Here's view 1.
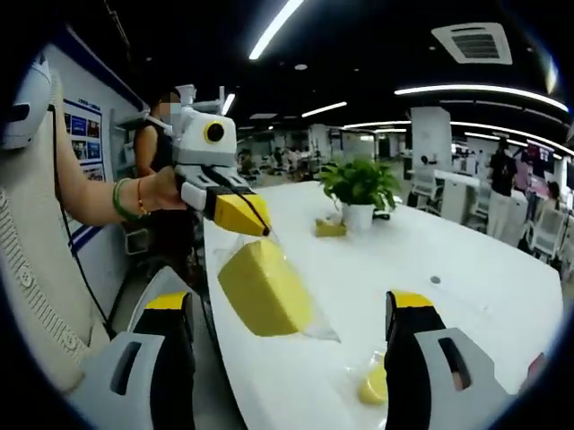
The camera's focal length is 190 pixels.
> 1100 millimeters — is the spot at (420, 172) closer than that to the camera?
no
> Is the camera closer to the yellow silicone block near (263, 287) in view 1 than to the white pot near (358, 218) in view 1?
yes
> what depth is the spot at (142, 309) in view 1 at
about 228 millimeters
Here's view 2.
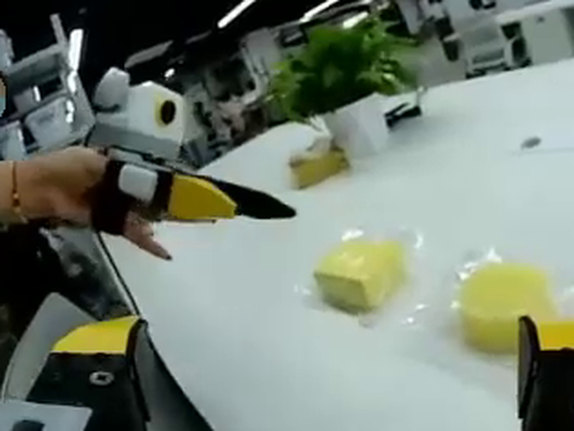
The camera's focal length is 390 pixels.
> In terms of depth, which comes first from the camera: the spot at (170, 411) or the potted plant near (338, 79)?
the spot at (170, 411)
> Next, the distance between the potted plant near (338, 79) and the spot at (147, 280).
about 609 millimeters
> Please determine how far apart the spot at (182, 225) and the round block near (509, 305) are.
about 957 millimeters
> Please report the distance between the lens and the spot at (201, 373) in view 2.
about 422 millimeters
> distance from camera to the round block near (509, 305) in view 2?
about 249 millimeters
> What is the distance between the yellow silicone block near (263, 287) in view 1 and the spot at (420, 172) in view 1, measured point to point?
about 3724 millimeters
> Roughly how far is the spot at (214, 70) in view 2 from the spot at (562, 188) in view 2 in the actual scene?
about 5609 millimeters
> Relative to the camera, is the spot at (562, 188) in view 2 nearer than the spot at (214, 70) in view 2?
yes
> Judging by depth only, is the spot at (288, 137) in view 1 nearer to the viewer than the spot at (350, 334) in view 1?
no
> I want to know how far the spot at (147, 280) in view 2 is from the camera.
about 790 millimeters
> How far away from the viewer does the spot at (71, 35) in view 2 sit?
about 3643 millimeters
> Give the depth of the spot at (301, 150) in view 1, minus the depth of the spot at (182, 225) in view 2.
4549 millimeters
